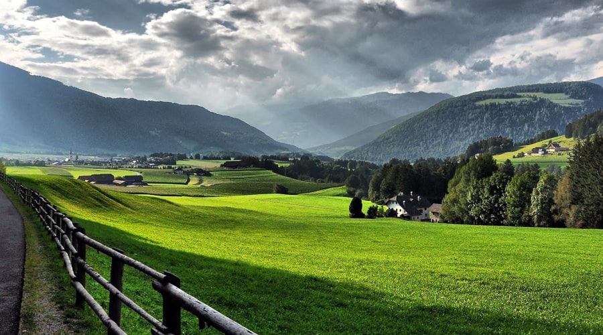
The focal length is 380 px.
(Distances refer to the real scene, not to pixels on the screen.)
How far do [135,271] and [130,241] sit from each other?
8.91 m

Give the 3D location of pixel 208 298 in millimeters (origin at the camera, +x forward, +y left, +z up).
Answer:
(14836, 3630, -5123)

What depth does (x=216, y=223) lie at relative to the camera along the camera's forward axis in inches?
2060

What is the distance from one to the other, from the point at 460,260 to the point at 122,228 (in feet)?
93.5

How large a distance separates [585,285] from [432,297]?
10.1 meters

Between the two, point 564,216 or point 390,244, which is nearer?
point 390,244

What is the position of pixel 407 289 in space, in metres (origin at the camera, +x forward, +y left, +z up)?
(18.17, -5.06, -5.86)

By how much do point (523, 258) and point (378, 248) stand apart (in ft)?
38.7

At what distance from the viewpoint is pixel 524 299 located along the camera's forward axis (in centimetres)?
1706

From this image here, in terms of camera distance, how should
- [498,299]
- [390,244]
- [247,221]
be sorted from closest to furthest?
[498,299] → [390,244] → [247,221]

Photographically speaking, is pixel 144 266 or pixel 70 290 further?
pixel 70 290

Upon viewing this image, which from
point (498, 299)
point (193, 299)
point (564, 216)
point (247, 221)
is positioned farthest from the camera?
point (564, 216)

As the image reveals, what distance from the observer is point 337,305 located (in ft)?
50.0

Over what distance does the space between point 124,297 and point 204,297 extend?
8504 millimetres

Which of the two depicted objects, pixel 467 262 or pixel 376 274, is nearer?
pixel 376 274

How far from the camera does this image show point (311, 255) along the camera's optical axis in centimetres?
2856

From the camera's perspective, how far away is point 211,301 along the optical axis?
572 inches

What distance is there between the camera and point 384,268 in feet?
77.6

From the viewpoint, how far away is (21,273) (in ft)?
40.7

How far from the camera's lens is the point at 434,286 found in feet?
63.2

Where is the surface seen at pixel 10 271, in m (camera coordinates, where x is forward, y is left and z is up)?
(12.63, 9.70, -3.45)

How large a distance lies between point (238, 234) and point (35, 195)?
67.1 ft

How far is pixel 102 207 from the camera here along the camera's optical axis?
47.8 m
